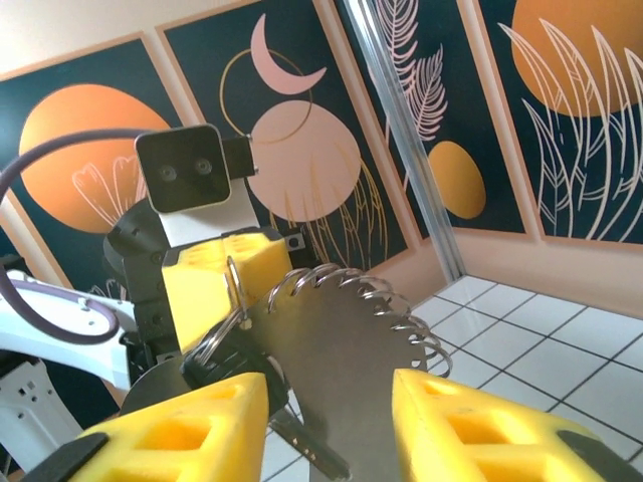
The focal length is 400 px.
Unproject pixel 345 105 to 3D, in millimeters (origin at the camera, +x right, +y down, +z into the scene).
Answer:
(52, -303, 862)

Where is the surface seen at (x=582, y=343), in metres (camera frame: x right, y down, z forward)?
(0.391, 0.148, 0.589)

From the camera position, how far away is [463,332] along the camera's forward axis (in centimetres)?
73.9

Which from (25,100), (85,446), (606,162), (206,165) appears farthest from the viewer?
(25,100)

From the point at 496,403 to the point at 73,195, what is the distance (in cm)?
79.3

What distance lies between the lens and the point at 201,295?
143 millimetres

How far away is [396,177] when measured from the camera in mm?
923

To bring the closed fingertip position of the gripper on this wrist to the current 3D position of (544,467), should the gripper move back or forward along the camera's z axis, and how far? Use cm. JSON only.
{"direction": "back", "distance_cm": 3.6}

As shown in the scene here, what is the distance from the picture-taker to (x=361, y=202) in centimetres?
90.1

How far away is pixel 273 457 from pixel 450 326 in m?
0.40

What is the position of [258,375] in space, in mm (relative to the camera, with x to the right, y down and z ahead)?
(-14, 28, 87)

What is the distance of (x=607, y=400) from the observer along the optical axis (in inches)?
19.19

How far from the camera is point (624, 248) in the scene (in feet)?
1.92

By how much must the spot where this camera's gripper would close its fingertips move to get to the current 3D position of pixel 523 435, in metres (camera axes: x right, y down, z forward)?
(0.030, -0.004, -0.030)

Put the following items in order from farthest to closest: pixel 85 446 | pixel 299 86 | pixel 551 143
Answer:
pixel 299 86 → pixel 551 143 → pixel 85 446

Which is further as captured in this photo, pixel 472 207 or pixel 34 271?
pixel 472 207

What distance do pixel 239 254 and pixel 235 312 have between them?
1.07 inches

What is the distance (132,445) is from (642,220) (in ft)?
2.24

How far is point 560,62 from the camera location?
0.55 m

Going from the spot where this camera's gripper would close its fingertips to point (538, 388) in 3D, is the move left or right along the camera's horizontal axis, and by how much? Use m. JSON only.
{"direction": "right", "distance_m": 0.301}

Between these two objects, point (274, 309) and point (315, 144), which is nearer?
point (274, 309)

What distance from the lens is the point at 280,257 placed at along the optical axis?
159 millimetres

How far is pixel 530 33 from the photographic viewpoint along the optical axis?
0.56m

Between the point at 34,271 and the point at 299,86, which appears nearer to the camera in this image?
the point at 34,271

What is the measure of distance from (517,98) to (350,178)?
36.7 cm

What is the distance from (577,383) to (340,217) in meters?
0.53

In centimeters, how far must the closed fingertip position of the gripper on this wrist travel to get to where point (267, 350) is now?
5.1
